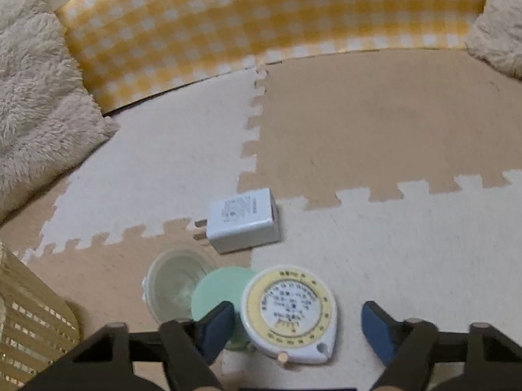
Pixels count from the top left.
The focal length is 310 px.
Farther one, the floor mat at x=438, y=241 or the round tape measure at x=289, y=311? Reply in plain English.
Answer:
In terms of distance to the camera, between the floor mat at x=438, y=241 and the round tape measure at x=289, y=311 the larger belongs to the floor mat.
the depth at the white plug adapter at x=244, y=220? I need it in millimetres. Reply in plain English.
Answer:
Measured from the camera, the white plug adapter at x=244, y=220 is 199 millimetres away.
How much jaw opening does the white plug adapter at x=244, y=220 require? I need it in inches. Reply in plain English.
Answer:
For the white plug adapter at x=244, y=220, the width is 2.0 inches.
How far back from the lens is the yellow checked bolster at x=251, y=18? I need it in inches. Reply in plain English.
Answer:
In this image, the depth of the yellow checked bolster at x=251, y=18 is roughly 13.3 inches.
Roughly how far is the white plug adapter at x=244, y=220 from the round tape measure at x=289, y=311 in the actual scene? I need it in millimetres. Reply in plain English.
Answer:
distance from the white plug adapter at x=244, y=220 to the round tape measure at x=289, y=311 is roughly 72 millimetres
